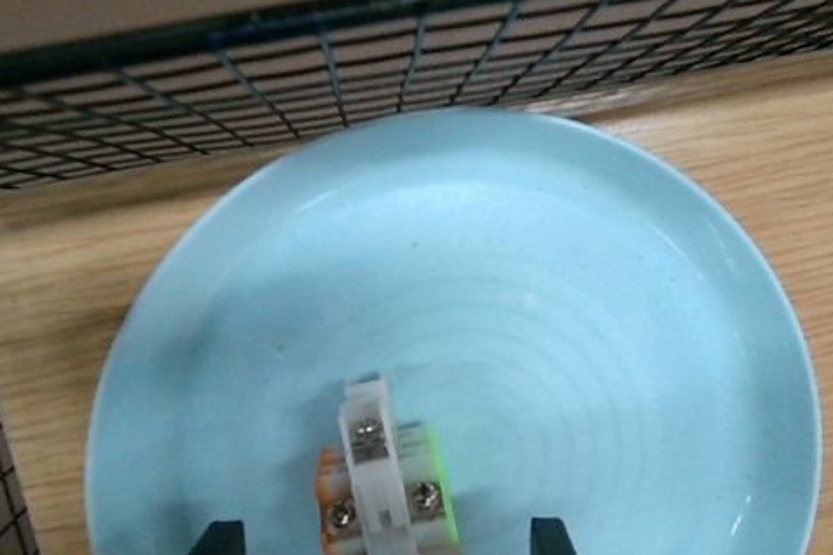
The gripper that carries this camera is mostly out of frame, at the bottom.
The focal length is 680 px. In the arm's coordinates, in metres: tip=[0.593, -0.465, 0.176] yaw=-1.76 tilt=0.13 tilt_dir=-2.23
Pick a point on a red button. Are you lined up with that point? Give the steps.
Red button: at (390, 522)
Spot straight below the gripper: (389, 549)
Offset right in the picture ≈ 0.000 m
Offset up in the picture ≈ 0.011 m
Picture right, in the arm's axes = (cos(yaw), sin(yaw)) = (cos(-1.76), sin(-1.76)) = (-0.188, -0.982)
Picture up, in the arm's axes = (-sin(yaw), cos(yaw)) = (0.982, -0.188)
Move = offset right × picture right + offset up × picture up = 0.000 × (-0.188, -0.982) + 0.011 × (0.982, -0.188) = (0.011, -0.002) m
Target = tip + move = (0.593, -0.465) + (0.011, -0.002) = (0.604, -0.467) m
Distance to move = √(0.011² + (-0.002)²) = 0.011 m
Lined up (within 0.02 m)? 0.011 < 0.02, so yes
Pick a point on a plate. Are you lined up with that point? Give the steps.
Plate: at (568, 302)
Spot straight below the gripper: (389, 549)
Offset right in the picture ≈ 0.051 m
Offset up in the picture ≈ 0.056 m
Picture right, in the arm's axes = (cos(yaw), sin(yaw)) = (cos(-1.76), sin(-1.76)) = (-0.188, -0.982)
Picture up, in the arm's axes = (-sin(yaw), cos(yaw)) = (0.982, -0.188)
Move = offset right × picture right + offset up × picture up = 0.051 × (-0.188, -0.982) + 0.056 × (0.982, -0.188) = (0.045, -0.061) m
Target = tip + move = (0.593, -0.465) + (0.045, -0.061) = (0.638, -0.526) m
Distance to move = √(0.045² + (-0.061)²) = 0.076 m
Lined up (within 0.02 m)? 0.076 ≥ 0.02, so no
